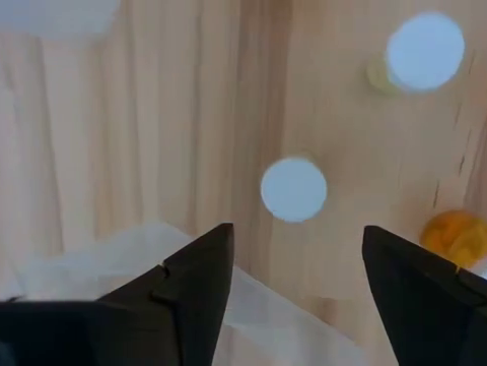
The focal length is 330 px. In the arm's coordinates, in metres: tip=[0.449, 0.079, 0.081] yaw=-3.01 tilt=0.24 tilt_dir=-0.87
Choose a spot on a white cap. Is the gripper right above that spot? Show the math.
White cap: at (294, 183)
Going straight down, the gripper lands at: (308, 224)
Gap right in the picture ≈ -0.006 m
Gap up in the picture ≈ 0.017 m
Picture right, in the arm's axes = (cos(yaw), sin(yaw)) = (cos(-3.01), sin(-3.01)) = (-0.991, -0.131)
Picture up, in the arm's axes = (-sin(yaw), cos(yaw)) = (0.131, -0.991)
Move = gap right × picture right + gap up × picture up = -0.006 × (-0.991, -0.131) + 0.017 × (0.131, -0.991) = (0.008, -0.016) m
Target = tip + move = (0.449, 0.079) + (0.008, -0.016) = (0.457, 0.063) m
Distance to move = √(0.008² + (-0.016)²) = 0.018 m
Lined up (within 0.02 m)? 0.018 < 0.02, so yes
